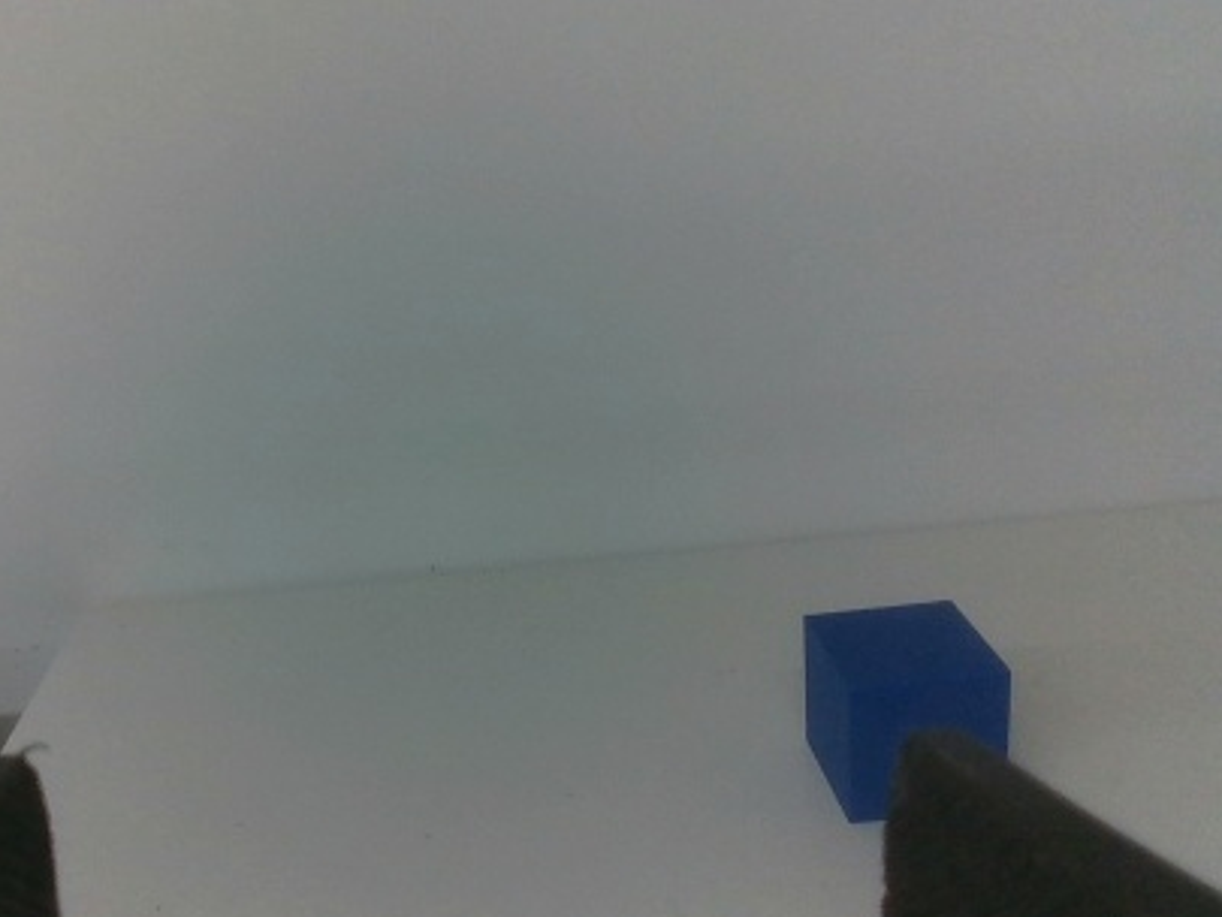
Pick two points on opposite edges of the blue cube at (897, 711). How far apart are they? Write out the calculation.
Physical span ≈ 6.6 cm
Opposite edges: (808, 721), (1009, 700)
Span in the image = sqrt((1009 - 808)^2 + (721 - 700)^2) = 202 px
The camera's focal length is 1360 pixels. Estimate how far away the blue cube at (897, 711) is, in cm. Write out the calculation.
Depth = focal length * physical span / span in the image = 1360 * 6.6 / 202 = 44.4 cm
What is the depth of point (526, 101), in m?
0.586
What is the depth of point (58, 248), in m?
0.616
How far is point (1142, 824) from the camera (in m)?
0.429
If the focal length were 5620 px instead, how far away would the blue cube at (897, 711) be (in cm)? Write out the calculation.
Depth = focal length * physical span / span in the image = 5620 * 6.6 / 202 = 183.6 cm
